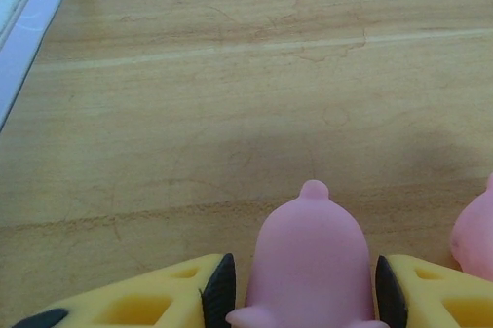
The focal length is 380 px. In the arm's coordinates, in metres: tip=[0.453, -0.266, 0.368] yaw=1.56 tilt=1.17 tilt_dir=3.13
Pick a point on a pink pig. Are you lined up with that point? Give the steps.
Pink pig: pixel (312, 275)
Spot straight below the gripper: (306, 248)
Error right in the image ≈ 0.001 m
Error up in the image ≈ -0.012 m
Image right, in the arm's axes = (cos(yaw), sin(yaw)) = (cos(1.56), sin(1.56)) = (0.011, 1.000)
Image up, in the arm's axes = (-sin(yaw), cos(yaw)) = (-1.000, 0.011)
Move = error right × image right + error up × image up = 0.001 × (0.011, 1.000) + (-0.012) × (-1.000, 0.011) = (0.012, 0.001) m
New position = tip + move = (0.453, -0.266) + (0.012, 0.001) = (0.465, -0.265) m
Length of the move = √(0.012² + 0.001²) = 0.012 m
Lined up (within 0.02 m)? 0.012 < 0.02, so yes
